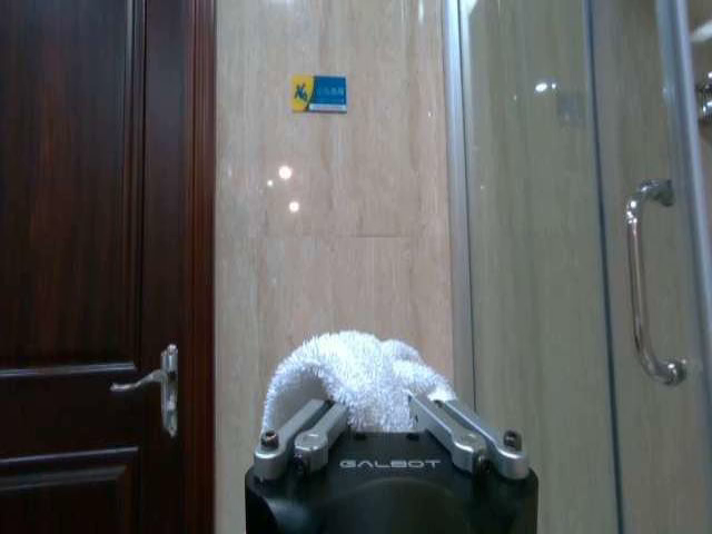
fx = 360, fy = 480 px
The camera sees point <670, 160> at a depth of 38.7 centimeters.
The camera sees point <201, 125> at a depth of 74.9 centimeters.
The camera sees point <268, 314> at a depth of 75.3 centimeters.
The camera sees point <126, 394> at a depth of 79.4 centimeters.
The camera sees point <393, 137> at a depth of 81.5 centimeters.
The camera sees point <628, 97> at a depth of 42.0 centimeters.
